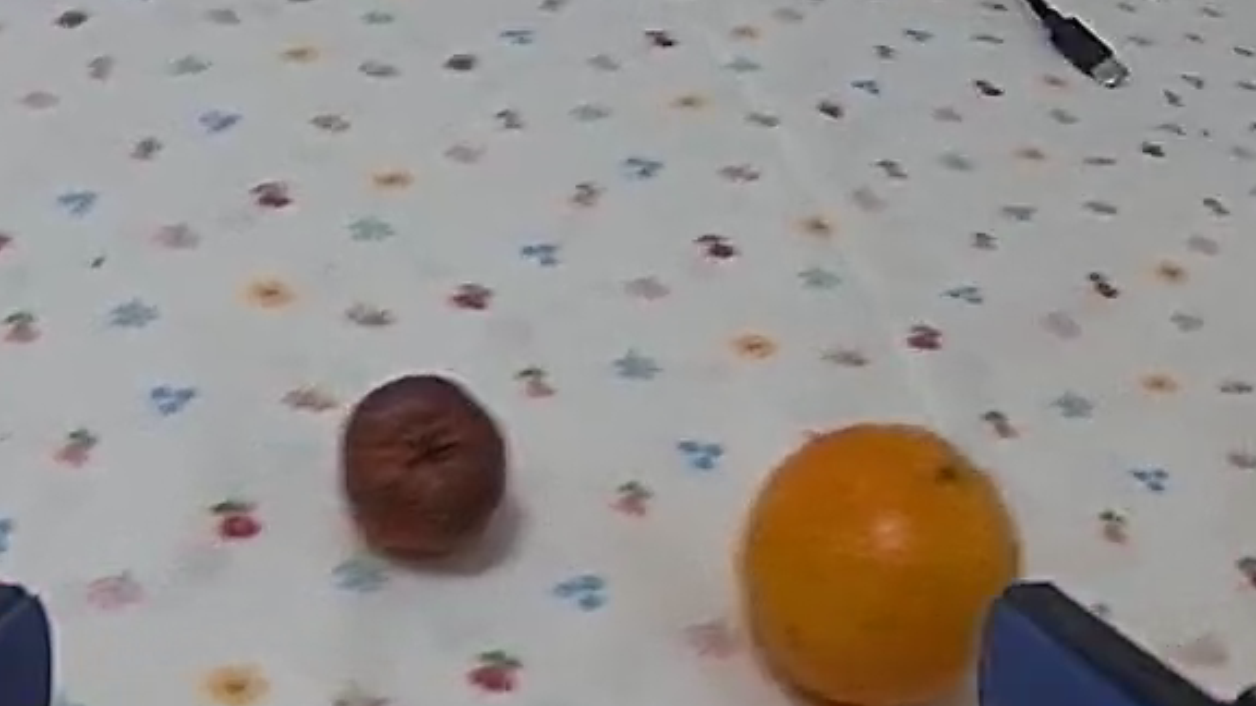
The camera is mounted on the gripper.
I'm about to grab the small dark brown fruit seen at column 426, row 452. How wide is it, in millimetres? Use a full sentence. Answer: The estimated width of the small dark brown fruit seen at column 426, row 452 is 24 millimetres.
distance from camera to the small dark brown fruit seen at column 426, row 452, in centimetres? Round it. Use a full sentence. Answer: The z-distance from the camera to the small dark brown fruit seen at column 426, row 452 is 23 centimetres.
